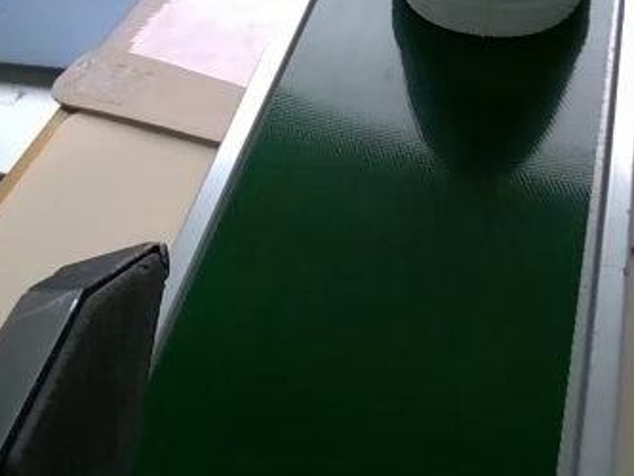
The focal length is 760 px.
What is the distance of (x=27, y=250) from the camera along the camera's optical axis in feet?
0.78

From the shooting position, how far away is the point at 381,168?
186mm

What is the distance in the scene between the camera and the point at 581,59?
7.81 inches

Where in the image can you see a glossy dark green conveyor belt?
[377, 406]

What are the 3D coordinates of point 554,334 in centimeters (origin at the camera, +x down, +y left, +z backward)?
(2.0, -4.9, -15.1)

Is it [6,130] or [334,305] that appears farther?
[6,130]

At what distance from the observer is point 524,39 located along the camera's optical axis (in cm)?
20.6

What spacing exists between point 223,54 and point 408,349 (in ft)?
0.53

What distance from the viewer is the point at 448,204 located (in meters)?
0.18

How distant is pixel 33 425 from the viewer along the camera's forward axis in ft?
0.21

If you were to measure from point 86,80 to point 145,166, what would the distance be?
5.2cm

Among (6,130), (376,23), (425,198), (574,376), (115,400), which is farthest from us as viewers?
(6,130)

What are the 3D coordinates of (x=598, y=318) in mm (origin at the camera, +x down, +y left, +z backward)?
(16, -57, -149)

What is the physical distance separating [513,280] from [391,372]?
33 millimetres

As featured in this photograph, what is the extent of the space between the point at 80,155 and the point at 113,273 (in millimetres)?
183

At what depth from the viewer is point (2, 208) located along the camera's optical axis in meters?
0.25

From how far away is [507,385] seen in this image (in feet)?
0.48

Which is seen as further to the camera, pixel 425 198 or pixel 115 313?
pixel 425 198
